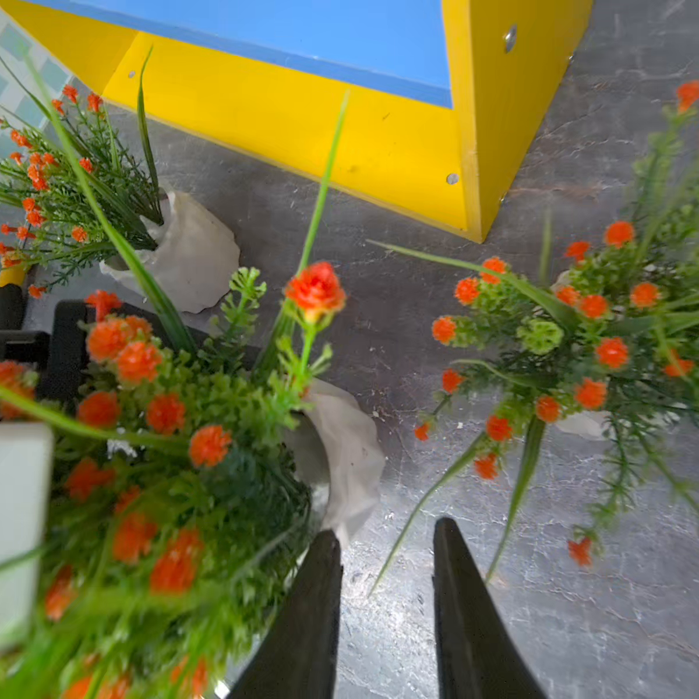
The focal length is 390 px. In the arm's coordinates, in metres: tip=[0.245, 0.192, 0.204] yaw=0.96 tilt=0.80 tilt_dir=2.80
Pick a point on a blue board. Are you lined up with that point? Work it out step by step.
Blue board: pixel (373, 45)
Spot straight below the gripper: (452, 502)
Gap right in the picture ≈ -0.016 m
Gap up in the picture ≈ 0.217 m
Picture right, in the arm's axes = (cos(yaw), sin(yaw)) = (cos(0.96), sin(0.96)) = (0.574, 0.819)
Picture up, in the arm's axes = (-sin(yaw), cos(yaw)) = (-0.819, 0.574)
Move = gap right × picture right + gap up × picture up = -0.016 × (0.574, 0.819) + 0.217 × (-0.819, 0.574) = (-0.187, 0.111) m
New position = tip + move = (0.245, 0.192) + (-0.187, 0.111) = (0.058, 0.303) m
Length of the move = √((-0.187)² + 0.111²) = 0.217 m
Lined up (within 0.02 m)? 0.217 ≥ 0.02, so no
